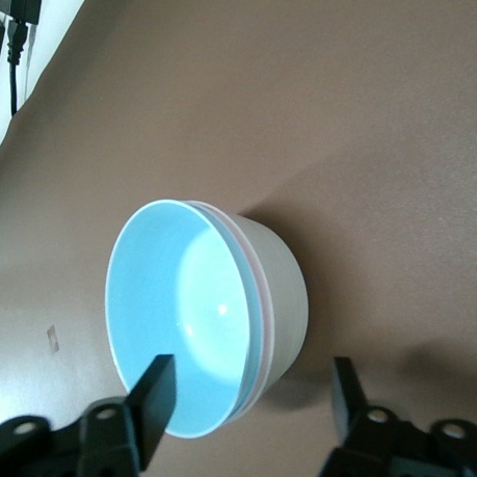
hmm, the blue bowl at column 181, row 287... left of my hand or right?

Hmm, left.

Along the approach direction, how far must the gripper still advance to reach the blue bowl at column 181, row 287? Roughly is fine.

10cm more.

